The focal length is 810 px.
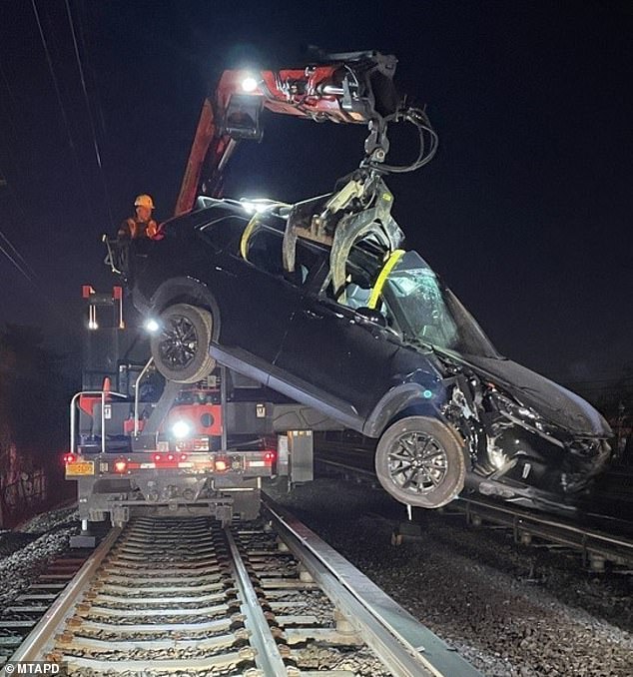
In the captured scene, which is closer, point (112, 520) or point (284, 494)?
point (112, 520)

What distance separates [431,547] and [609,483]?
7.32m

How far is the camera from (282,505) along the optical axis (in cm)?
1614

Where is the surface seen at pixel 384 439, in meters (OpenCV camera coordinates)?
(0.54, 0.80, 6.37)

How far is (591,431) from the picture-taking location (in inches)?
262

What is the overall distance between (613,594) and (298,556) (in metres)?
3.41

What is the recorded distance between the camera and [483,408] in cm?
650

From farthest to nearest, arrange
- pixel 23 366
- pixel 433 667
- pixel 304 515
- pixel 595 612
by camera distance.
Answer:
pixel 23 366
pixel 304 515
pixel 595 612
pixel 433 667

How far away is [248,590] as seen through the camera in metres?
7.46

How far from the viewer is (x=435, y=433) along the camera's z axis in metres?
6.14

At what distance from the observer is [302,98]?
8.34 metres

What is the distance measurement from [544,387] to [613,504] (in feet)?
29.9

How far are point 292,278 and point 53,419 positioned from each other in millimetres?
30535

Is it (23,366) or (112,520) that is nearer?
(112,520)

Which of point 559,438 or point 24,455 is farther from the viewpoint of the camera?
point 24,455

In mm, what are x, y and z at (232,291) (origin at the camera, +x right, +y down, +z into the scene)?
(-787, -442, 7527)

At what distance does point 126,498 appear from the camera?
11.0 metres

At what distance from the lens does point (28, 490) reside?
23.9 metres

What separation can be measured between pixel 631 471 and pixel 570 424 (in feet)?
40.3

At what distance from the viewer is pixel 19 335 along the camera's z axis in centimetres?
3853

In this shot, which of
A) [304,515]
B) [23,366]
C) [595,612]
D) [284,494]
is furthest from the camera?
[23,366]

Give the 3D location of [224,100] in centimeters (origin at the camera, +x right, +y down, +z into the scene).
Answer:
(-105, -271, 920)

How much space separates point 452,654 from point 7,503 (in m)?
17.9
